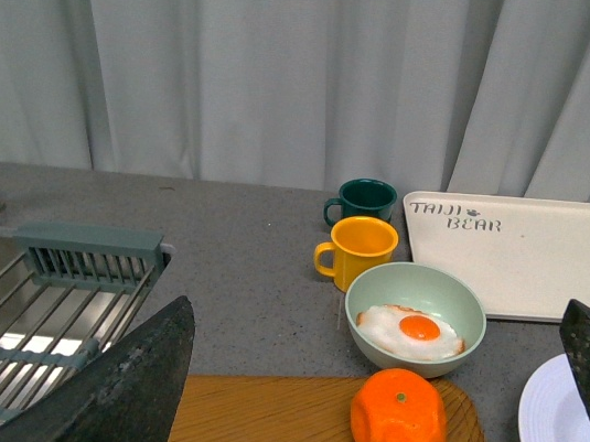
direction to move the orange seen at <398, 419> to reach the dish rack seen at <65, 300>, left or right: left
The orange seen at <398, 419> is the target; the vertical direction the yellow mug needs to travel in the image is down.
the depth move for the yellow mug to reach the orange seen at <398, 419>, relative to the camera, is closer
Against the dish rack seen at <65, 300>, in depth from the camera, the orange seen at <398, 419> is closer.
